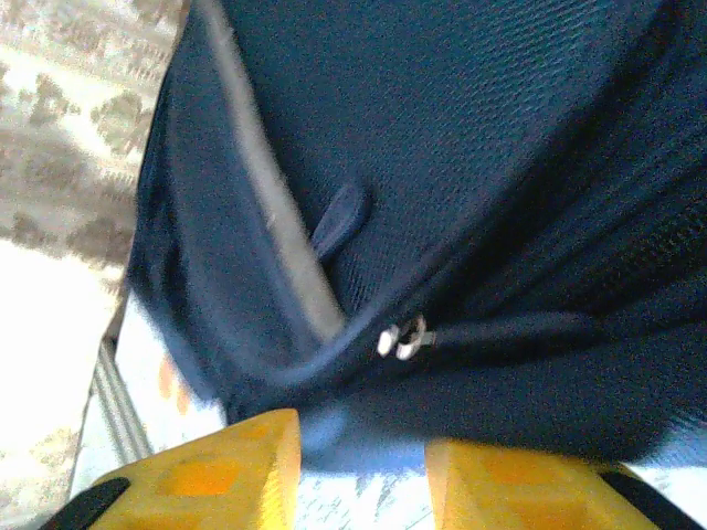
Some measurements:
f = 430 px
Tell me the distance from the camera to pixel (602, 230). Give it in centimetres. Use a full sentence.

By my estimate, pixel (602, 230) is 8.8 cm from the camera.

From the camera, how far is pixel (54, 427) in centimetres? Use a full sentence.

Pixel (54, 427) has a depth from the camera of 54.3 cm.

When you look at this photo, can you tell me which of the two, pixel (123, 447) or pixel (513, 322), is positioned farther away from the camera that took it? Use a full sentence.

Comparing how far pixel (123, 447) and pixel (513, 322) are from the camera, the farther is pixel (123, 447).

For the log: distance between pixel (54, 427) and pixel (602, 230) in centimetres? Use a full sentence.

The distance separating pixel (54, 427) and pixel (602, 230) is roughly 66.6 cm.

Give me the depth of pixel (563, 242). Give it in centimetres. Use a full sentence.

The estimated depth of pixel (563, 242) from the camera is 9.1 cm.

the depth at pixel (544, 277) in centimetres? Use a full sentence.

The camera sees pixel (544, 277) at a depth of 9.3 cm.

